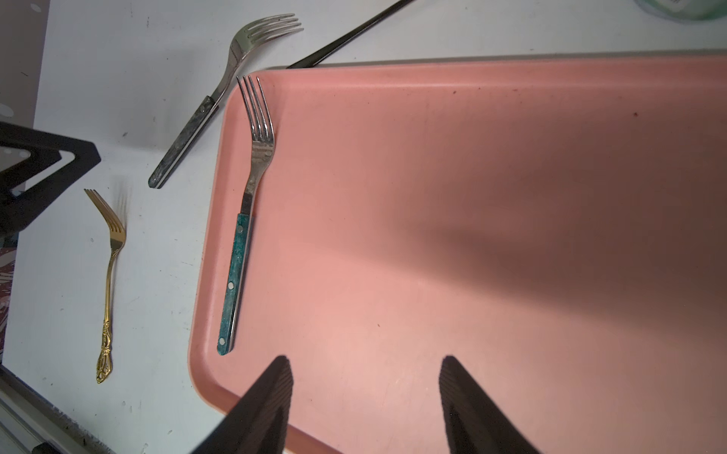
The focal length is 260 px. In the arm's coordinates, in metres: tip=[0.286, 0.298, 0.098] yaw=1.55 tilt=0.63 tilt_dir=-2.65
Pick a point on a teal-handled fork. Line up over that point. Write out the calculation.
Teal-handled fork: at (258, 115)
Where the gripper would land: (408, 313)
Offset right in the picture ≈ -0.127 m
Offset up in the picture ≈ 0.148 m
Picture right, in the arm's axes = (cos(yaw), sin(yaw)) = (cos(1.55), sin(1.55)) = (0.021, 1.000)
Picture up, in the arm's axes = (-sin(yaw), cos(yaw)) = (-1.000, 0.021)
Move = offset right × picture right + offset up × picture up = -0.127 × (0.021, 1.000) + 0.148 × (-1.000, 0.021) = (-0.151, -0.124) m
Target = tip + move = (0.286, 0.298) + (-0.151, -0.124) = (0.135, 0.174) m
Length of the move = √((-0.151)² + (-0.124)²) = 0.195 m
Lined up before the move (within 0.02 m)? 0.195 ≥ 0.02, so no
